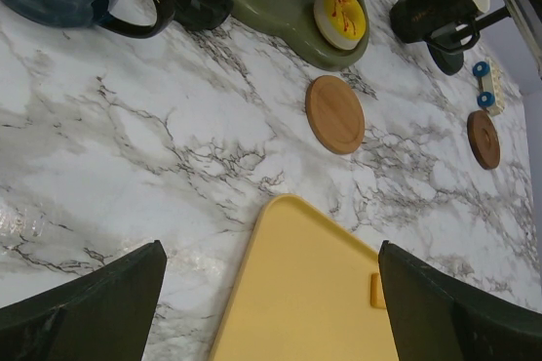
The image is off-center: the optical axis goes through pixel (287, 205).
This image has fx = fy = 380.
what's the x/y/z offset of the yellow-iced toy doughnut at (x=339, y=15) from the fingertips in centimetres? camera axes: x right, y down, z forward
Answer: (6.3, -22.4, 26.0)
